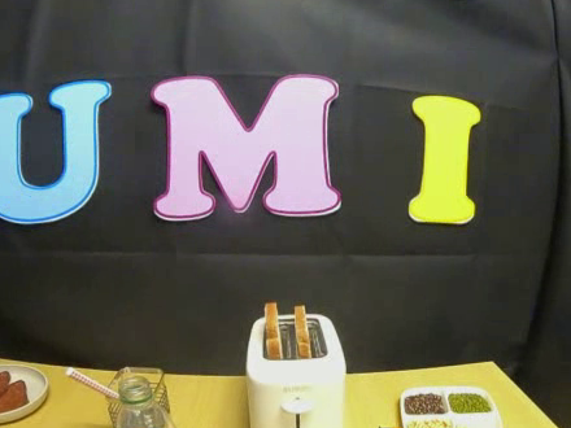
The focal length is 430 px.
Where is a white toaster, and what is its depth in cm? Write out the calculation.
Position in the image: (296, 385)
Edges: (248, 388), (344, 388)
Size in pixels = 344 − 248 = 96 px
Real size ≈ 11.5 cm
Distance = focal length × real size ÷ size in pixels = 430 × 11.5 ÷ 96 = 51.5 cm
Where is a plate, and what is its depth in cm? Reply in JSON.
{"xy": [20, 372], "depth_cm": 72.6}
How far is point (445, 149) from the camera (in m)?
0.812
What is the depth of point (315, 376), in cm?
48.3
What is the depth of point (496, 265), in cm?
87.6
